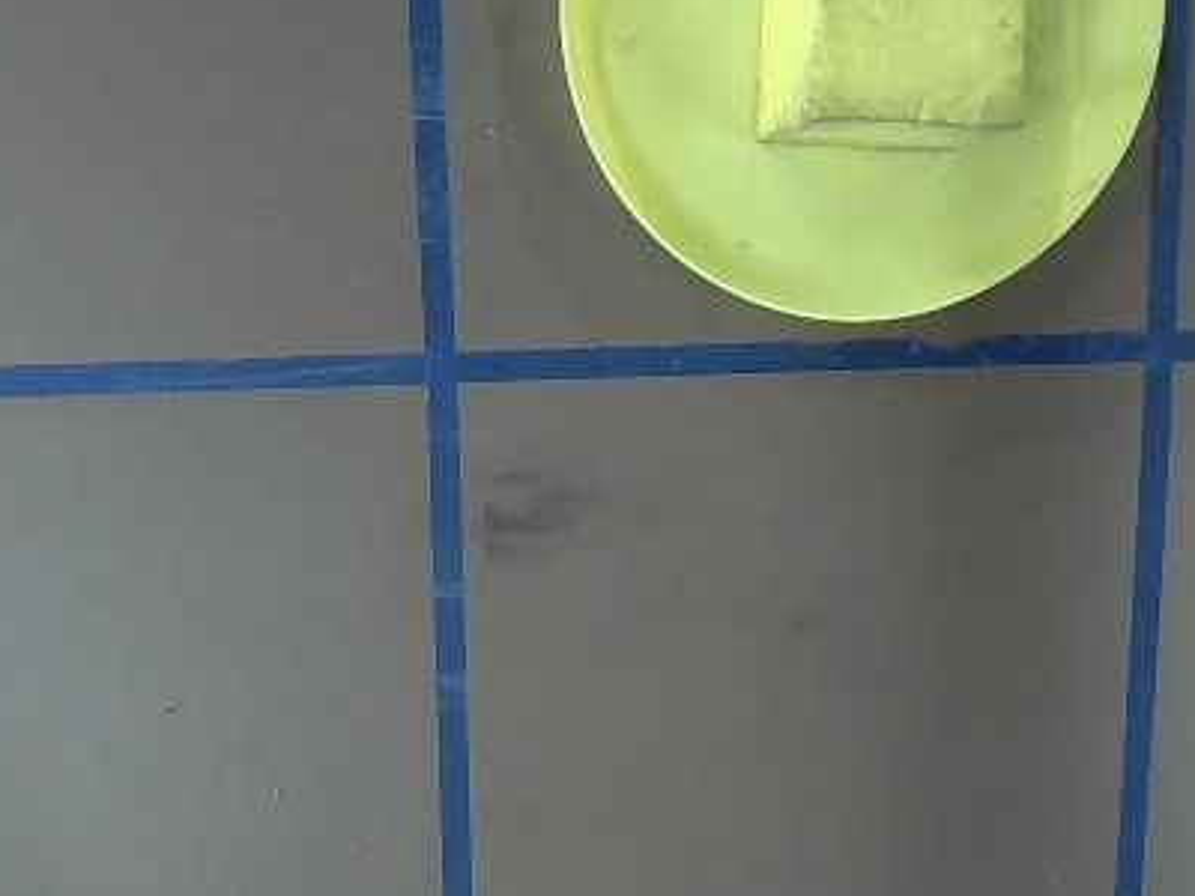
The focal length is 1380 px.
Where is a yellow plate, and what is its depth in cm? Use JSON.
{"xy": [829, 234], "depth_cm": 43.7}
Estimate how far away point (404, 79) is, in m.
0.42
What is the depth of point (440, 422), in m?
0.44
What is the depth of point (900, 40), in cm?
37.1
